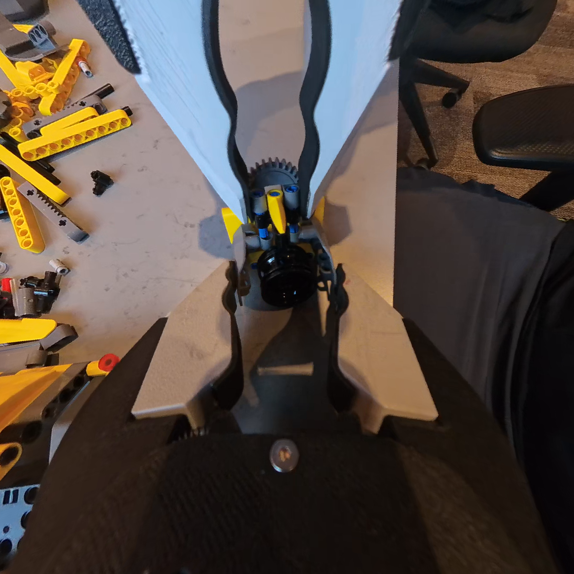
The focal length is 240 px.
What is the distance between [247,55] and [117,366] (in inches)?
9.64

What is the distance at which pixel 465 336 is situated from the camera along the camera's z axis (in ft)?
0.756

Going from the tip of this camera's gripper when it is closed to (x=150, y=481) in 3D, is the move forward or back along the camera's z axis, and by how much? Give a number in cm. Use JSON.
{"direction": "back", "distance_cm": 10.6}

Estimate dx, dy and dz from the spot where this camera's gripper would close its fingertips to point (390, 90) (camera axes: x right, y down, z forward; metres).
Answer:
(0.081, -0.140, 0.037)

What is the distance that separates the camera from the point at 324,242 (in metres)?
0.129

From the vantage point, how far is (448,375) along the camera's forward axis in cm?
7.0

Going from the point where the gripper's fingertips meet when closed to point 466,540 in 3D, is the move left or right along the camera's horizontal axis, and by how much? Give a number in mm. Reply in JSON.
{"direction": "right", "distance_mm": 30}

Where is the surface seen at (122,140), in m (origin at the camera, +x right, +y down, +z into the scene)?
(-0.119, -0.106, 0.174)

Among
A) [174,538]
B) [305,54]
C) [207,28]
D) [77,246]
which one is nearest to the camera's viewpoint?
[174,538]

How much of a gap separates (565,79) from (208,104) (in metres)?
1.878

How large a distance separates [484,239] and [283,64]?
0.252m

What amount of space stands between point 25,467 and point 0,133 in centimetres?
21.4

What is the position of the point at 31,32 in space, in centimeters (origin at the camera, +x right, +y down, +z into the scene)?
(-19.0, -18.9, 17.8)

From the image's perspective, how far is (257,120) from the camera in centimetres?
18.0

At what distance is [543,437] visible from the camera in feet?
0.607

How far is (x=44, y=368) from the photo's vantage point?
0.113 meters

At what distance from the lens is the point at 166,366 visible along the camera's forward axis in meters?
0.073

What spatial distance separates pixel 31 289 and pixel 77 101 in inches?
5.55

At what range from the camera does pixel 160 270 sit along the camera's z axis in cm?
15.2

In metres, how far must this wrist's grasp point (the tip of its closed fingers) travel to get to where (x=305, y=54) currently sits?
0.181

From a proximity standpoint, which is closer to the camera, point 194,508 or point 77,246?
point 194,508

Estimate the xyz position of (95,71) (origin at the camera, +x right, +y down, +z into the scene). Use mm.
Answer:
(-149, -167, 187)

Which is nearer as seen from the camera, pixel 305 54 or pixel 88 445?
pixel 88 445

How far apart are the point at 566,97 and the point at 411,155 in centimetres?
85.9

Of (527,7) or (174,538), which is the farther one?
(527,7)

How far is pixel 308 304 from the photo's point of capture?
149mm

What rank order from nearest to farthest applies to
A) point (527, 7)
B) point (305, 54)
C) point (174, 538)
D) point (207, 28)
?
point (174, 538), point (207, 28), point (305, 54), point (527, 7)
